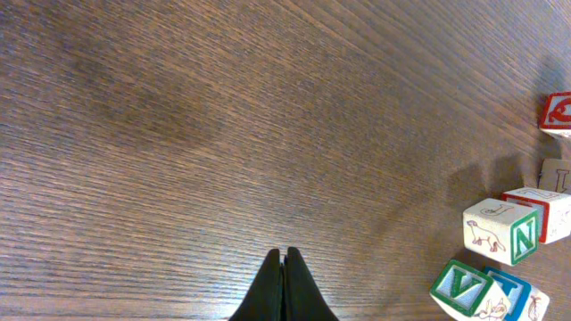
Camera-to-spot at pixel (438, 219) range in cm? 19.3 cm
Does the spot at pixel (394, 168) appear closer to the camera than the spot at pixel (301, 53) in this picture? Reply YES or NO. NO
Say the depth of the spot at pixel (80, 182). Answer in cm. 11.1 cm
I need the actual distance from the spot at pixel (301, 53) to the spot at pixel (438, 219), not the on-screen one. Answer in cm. 14.2 cm
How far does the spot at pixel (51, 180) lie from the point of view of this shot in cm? 10.7 cm
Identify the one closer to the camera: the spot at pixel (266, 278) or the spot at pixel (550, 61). the spot at pixel (266, 278)
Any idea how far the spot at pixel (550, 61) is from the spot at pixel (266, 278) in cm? 28.5 cm
